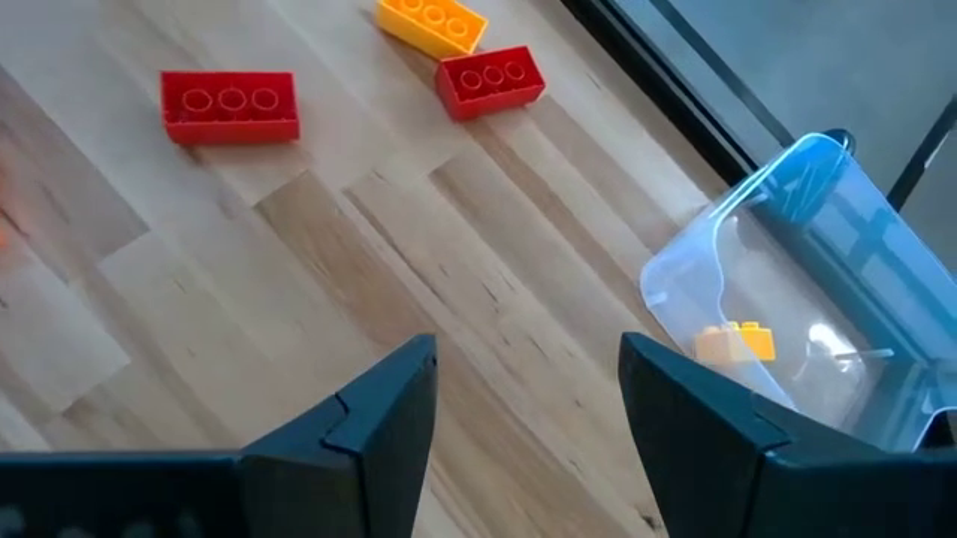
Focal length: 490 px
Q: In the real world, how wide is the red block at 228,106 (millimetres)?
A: 37
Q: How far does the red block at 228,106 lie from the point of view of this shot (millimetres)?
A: 254
